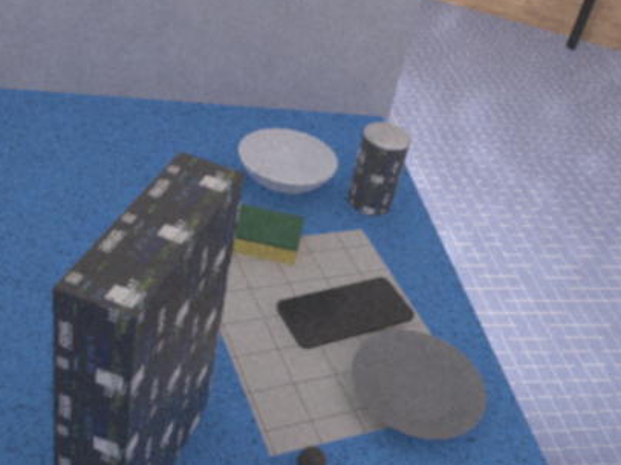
Is the plate @ (419, 384) at less than 70 inches from the camera?
yep
Depth of the sponge @ (268, 234) from the viewer? Report lengths in inches. Just the number.
38.6
Judge whether the can @ (378, 169) lies more than 20 inches away from the camera.
yep
what depth is the bowl @ (286, 159) at
Report lengths in inches. Just the number.
45.9
Okay, how far behind the spot at pixel (155, 413) does the spot at pixel (340, 190) sit? Report lengths in inches. Just the number.
20.9
